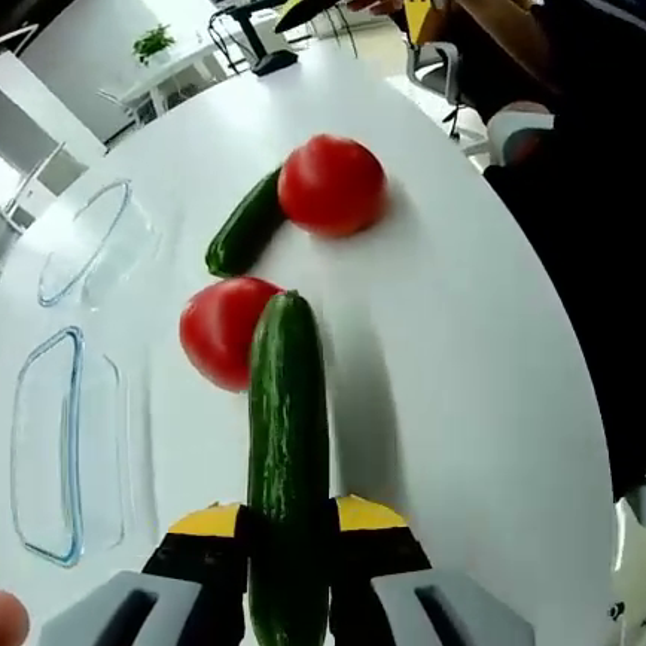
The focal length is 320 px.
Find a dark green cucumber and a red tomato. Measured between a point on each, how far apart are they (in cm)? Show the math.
Dark green cucumber: at (250, 226), depth ≈ 22.9 cm
Red tomato: at (221, 316), depth ≈ 16.2 cm
Gap across the image ≈ 7.6 cm
Depth gap = 22.9 - 16.2 = 6.7 cm
Straight-line distance = sqrt(gap across the image^2 + depth gap^2) = sqrt(7.6^2 + 6.7^2) = 10.1 cm
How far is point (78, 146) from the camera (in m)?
2.624
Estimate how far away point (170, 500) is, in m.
0.198
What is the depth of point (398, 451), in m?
0.158
